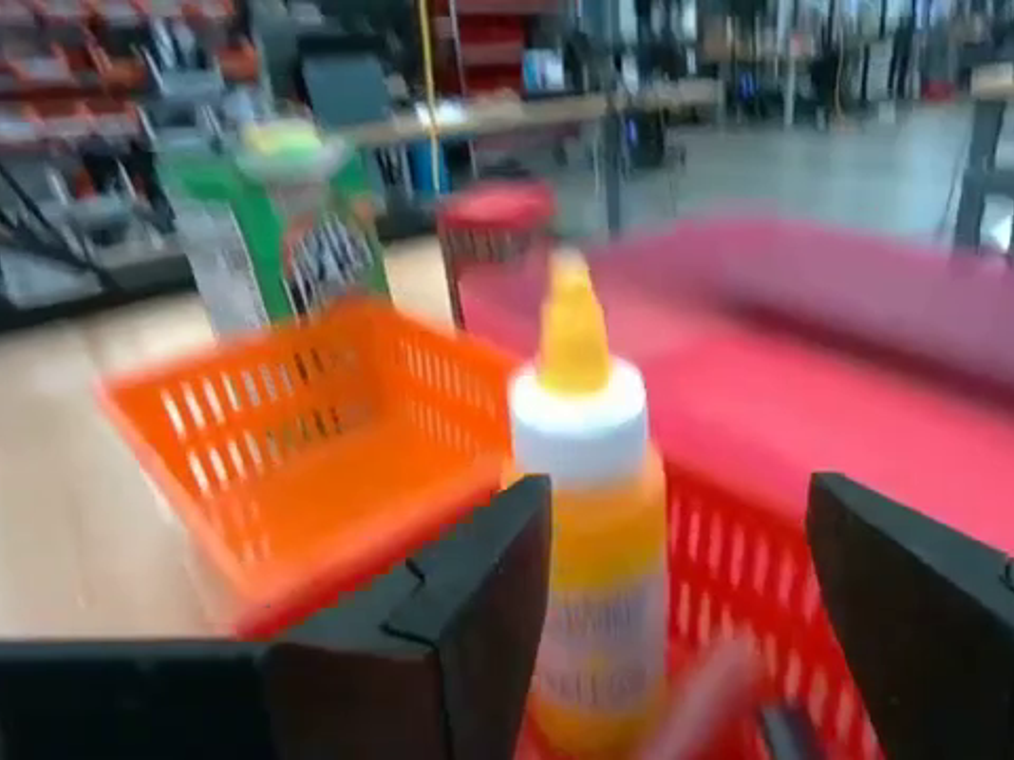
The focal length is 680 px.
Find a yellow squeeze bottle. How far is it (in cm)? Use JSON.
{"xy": [577, 393], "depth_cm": 12.5}
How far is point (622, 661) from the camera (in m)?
0.14
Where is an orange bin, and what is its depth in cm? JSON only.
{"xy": [320, 433], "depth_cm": 29.3}
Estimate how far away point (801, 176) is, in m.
4.37
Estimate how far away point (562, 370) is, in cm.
12.5
